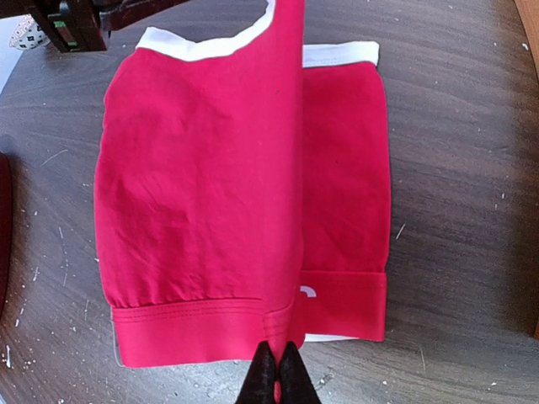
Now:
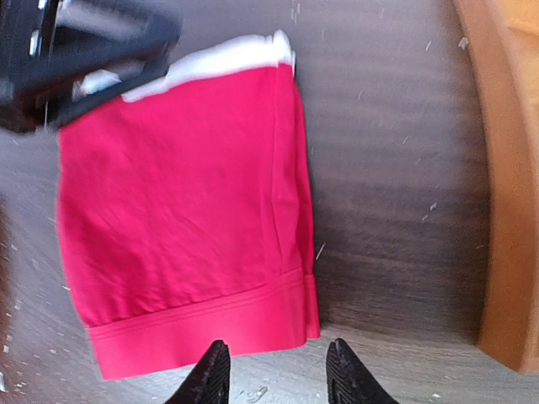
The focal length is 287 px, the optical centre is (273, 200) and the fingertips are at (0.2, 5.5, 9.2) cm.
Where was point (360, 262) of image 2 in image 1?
[438, 244]
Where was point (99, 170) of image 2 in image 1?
[147, 132]
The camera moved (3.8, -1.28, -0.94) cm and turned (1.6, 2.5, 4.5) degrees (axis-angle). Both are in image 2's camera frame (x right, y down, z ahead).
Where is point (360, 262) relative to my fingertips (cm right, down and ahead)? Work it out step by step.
Same point in image 1: (438, 244)
Lens distortion: too large to triangulate
Depth by eye ≈ 15.0 cm
Right of the camera ≈ 4.8 cm
Down from the camera ≈ 3.4 cm
Offset = (right, down, depth) - fingertips = (4.8, 3.4, 15.0) - (0.2, 5.5, 9.2) = (4.6, -2.1, 5.8) cm
Is that point where the fingertips would close? no
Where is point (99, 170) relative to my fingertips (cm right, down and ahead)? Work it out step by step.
Same point in image 1: (147, 132)
Lens distortion: too large to triangulate
Depth by eye ≈ 18.6 cm
Right of the camera ≈ -12.9 cm
Down from the camera ≈ -2.2 cm
Offset = (right, down, depth) - fingertips = (-12.9, -2.2, 18.6) - (0.2, 5.5, 9.2) = (-13.1, -7.7, 9.4) cm
Is that point where the fingertips would close? no
